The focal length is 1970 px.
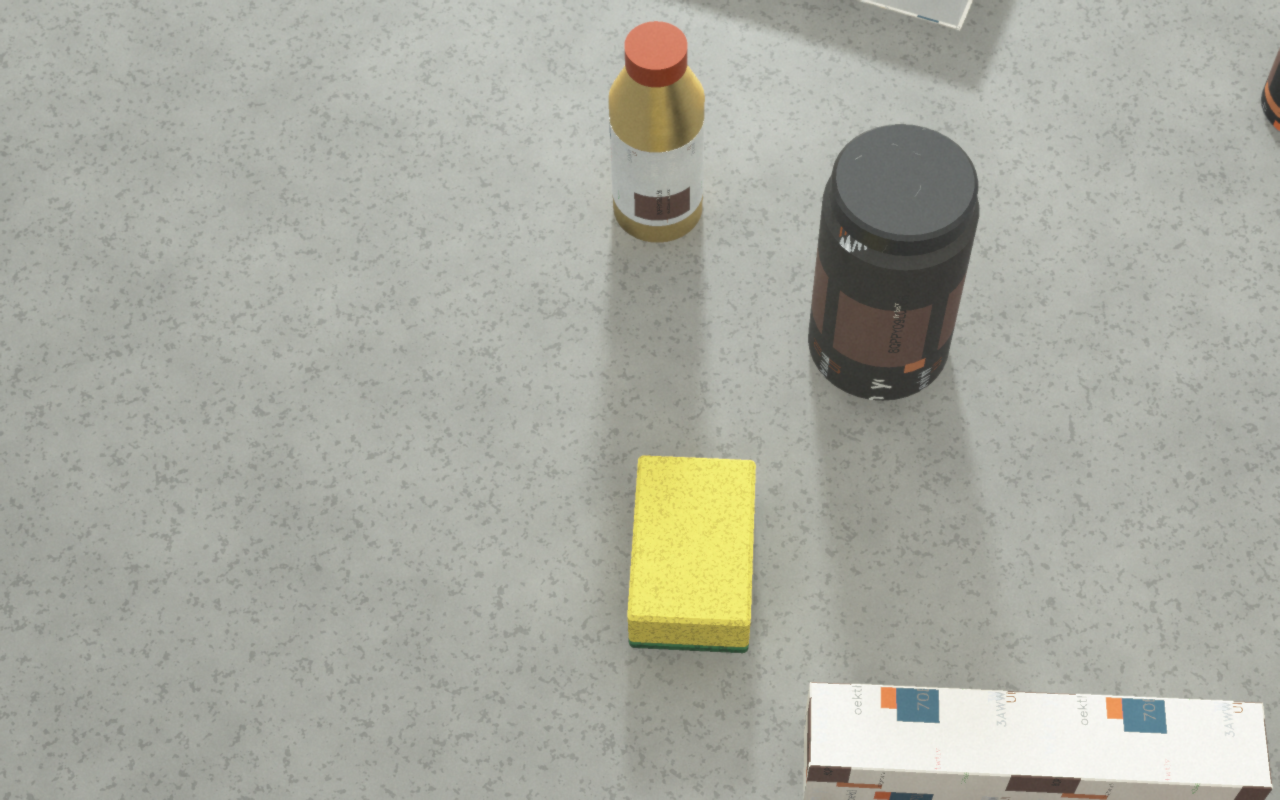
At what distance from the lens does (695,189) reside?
1.01 meters

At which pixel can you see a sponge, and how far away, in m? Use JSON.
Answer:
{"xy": [692, 554], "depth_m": 0.902}

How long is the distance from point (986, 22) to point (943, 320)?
10.01 inches

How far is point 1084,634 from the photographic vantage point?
91.4cm

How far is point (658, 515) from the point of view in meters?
0.91

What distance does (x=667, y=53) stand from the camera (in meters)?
0.93

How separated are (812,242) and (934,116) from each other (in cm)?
10.9

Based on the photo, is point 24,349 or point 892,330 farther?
point 24,349

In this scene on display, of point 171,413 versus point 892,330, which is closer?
point 892,330

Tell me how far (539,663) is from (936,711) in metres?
0.18

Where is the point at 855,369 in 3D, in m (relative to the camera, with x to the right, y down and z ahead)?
(0.104, -0.015, 0.955)

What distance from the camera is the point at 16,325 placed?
39.81 inches

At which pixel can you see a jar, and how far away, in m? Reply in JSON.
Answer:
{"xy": [892, 260], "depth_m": 0.876}

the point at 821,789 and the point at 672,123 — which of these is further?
the point at 672,123

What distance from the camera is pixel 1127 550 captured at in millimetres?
936

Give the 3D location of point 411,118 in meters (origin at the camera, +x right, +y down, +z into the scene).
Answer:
(-0.125, -0.154, 1.077)

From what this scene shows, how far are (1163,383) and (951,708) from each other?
0.23 m

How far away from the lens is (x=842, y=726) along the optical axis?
2.774ft

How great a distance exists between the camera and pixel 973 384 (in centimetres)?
98.4
